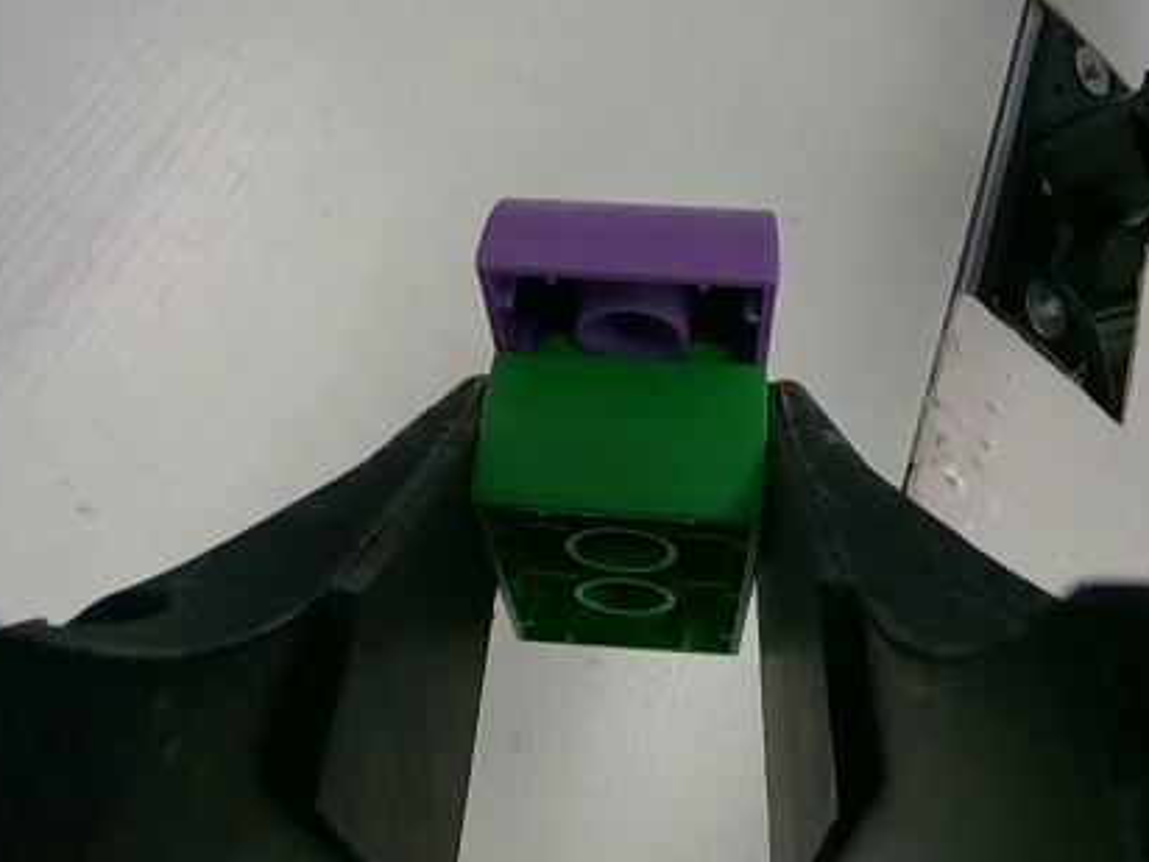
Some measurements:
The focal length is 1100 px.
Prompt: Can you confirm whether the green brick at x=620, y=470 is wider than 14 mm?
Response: Yep

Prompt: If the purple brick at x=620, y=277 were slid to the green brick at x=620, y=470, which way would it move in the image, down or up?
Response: Down

